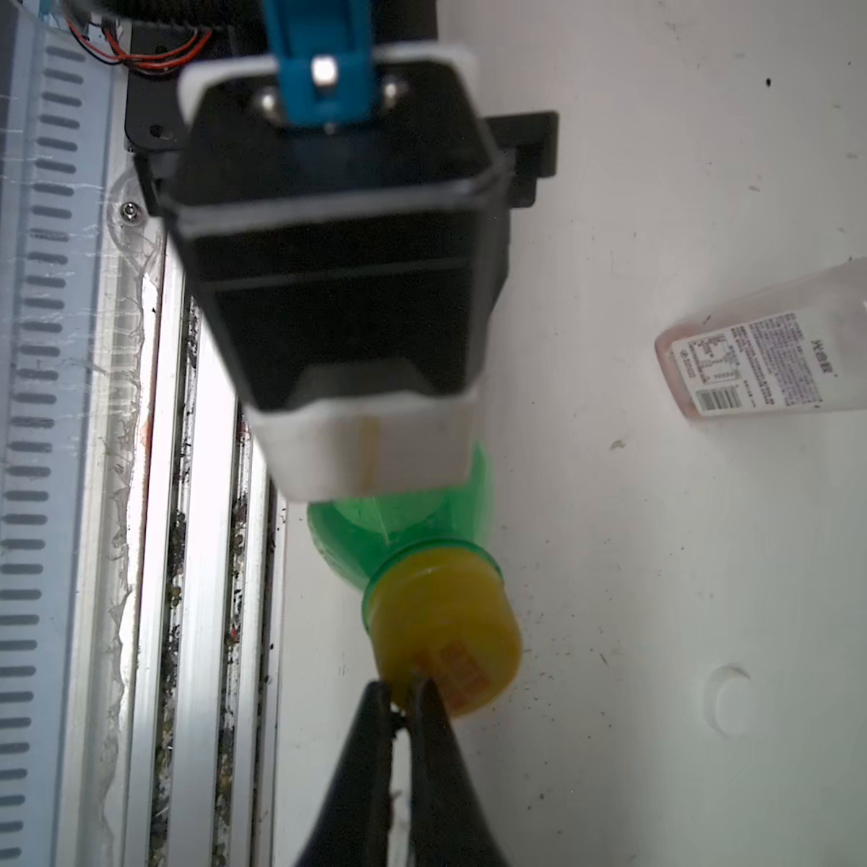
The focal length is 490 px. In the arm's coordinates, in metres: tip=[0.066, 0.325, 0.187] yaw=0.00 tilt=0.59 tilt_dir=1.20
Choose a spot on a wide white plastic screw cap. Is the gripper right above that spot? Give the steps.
Wide white plastic screw cap: pixel (730, 699)
Spot straight below the gripper: (324, 553)
Gap right in the picture: about 0.279 m
Gap up in the picture: about -0.101 m
Picture right, in the arm's axes = (cos(yaw), sin(yaw)) = (cos(0.00), sin(0.00)) = (1.000, 0.000)
Picture up, in the arm's axes = (-sin(yaw), cos(yaw)) = (0.000, 1.000)
Move = gap right * picture right + gap up * picture up = 0.279 * (1.000, 0.000) + (-0.101) * (0.000, 1.000) = (0.279, -0.101) m
Target = tip + move = (0.066, 0.325) + (0.279, -0.101) = (0.345, 0.224) m
Distance to move = sqrt(0.279^2 + (-0.101)^2) = 0.297 m
Lined up (within 0.02 m)? 0.297 >= 0.02, so no
